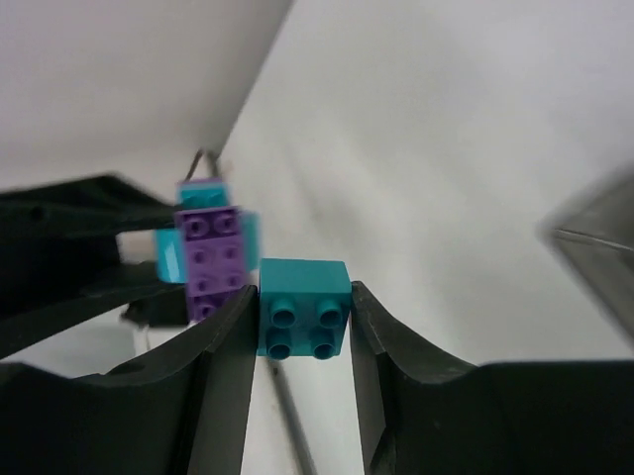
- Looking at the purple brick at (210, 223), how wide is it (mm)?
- 15 millimetres
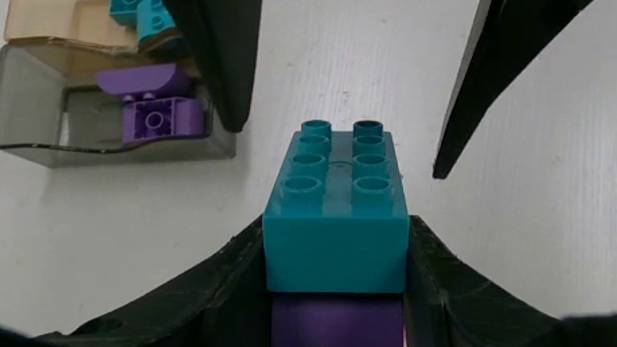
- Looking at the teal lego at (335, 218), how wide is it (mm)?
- 31 millimetres
